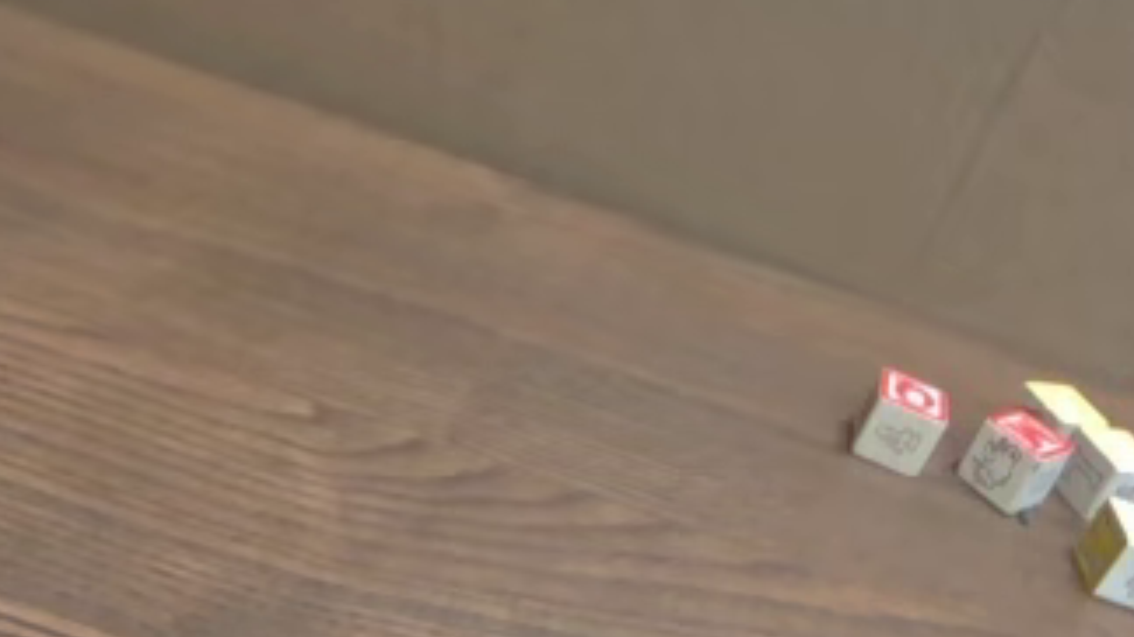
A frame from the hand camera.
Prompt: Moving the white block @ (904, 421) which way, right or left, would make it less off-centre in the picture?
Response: Left

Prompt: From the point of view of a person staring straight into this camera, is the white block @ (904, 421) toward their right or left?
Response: Left

